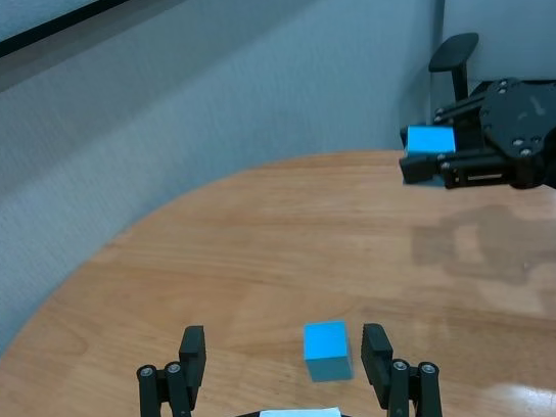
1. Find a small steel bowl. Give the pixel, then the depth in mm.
No small steel bowl in this image
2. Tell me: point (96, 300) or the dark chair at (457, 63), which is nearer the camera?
Point (96, 300)
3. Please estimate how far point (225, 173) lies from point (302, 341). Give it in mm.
396 millimetres
